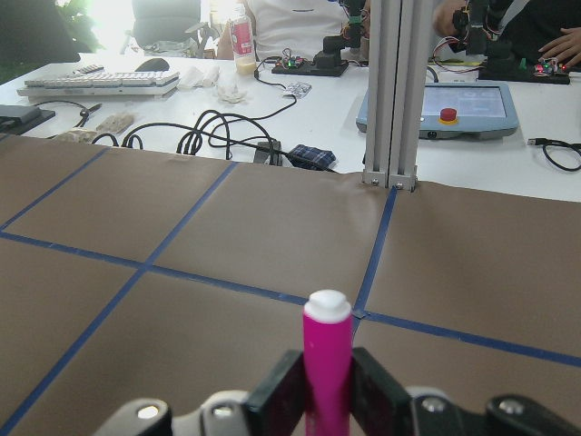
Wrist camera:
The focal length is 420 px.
closer one (the surface at 451,140, the surface at 14,242) - the surface at 14,242
the surface at 471,97 → the surface at 220,239 length - 647 mm
camera depth of the surface at 220,239 - 508 mm
range to the surface at 4,386 - 371 mm
depth margin the surface at 329,221 over the surface at 14,404 - 162 mm
